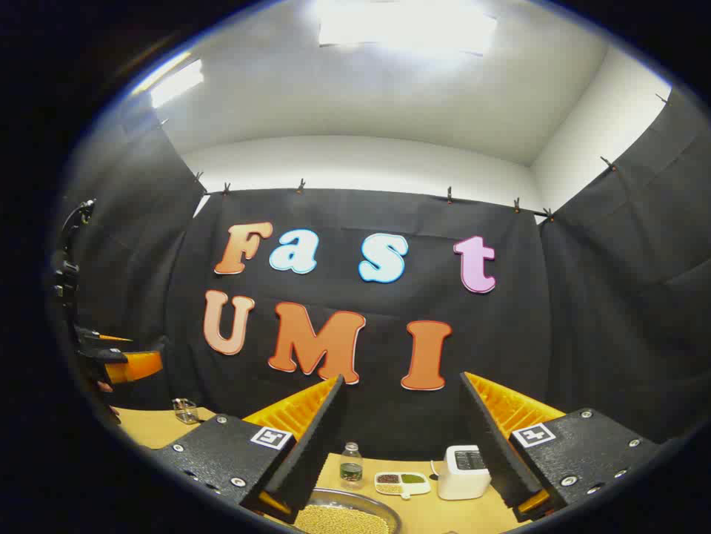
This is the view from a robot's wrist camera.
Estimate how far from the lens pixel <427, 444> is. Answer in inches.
The depth is 24.1 in.
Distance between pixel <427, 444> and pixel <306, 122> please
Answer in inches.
My estimate is 127.1 in.
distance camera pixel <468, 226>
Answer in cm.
Around 95.0 cm.
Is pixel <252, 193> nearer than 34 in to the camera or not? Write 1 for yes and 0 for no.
0
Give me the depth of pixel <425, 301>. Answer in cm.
It's 81.7 cm away.
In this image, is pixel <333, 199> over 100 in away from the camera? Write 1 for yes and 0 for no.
0
